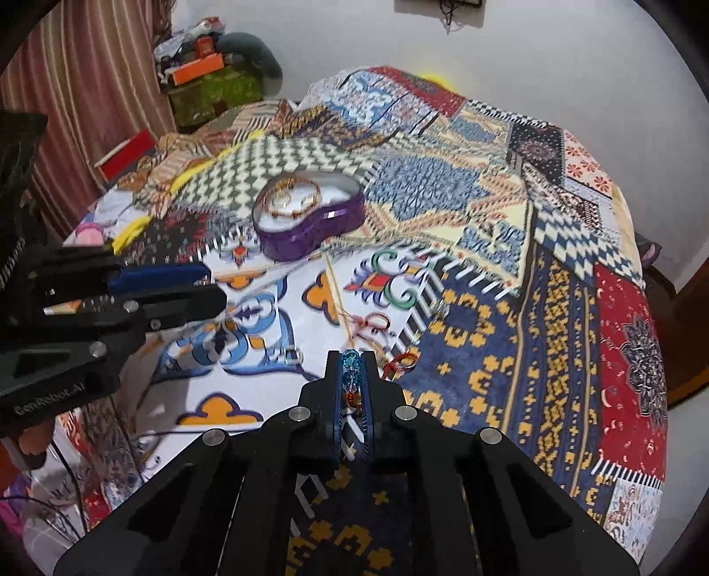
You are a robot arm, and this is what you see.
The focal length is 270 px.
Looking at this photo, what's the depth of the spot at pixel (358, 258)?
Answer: 18.1 centimetres
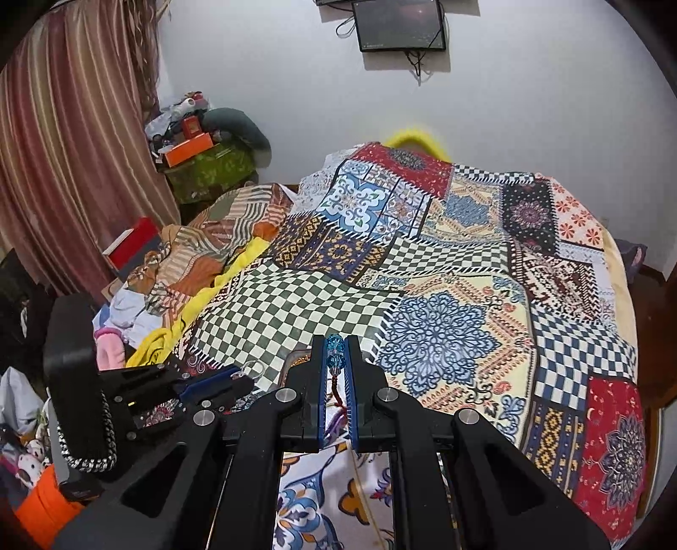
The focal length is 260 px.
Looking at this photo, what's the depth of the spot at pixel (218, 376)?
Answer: 18.2 centimetres
